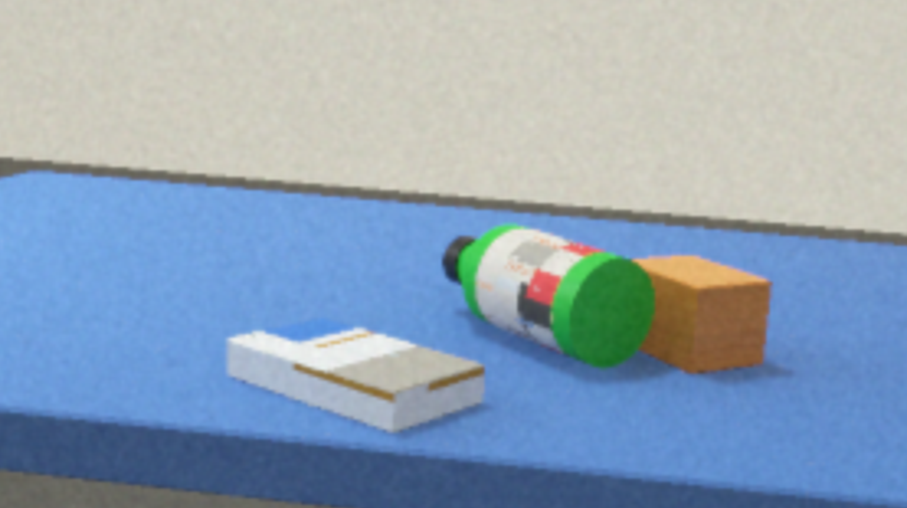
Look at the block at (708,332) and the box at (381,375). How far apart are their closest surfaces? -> 122 millimeters
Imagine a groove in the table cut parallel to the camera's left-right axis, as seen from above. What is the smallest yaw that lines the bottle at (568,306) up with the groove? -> 57 deg
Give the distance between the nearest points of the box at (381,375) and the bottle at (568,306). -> 65 millimeters
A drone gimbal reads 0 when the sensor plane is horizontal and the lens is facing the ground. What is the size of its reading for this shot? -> 78 deg
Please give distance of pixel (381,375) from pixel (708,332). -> 183 millimeters
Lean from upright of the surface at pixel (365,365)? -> 88 deg
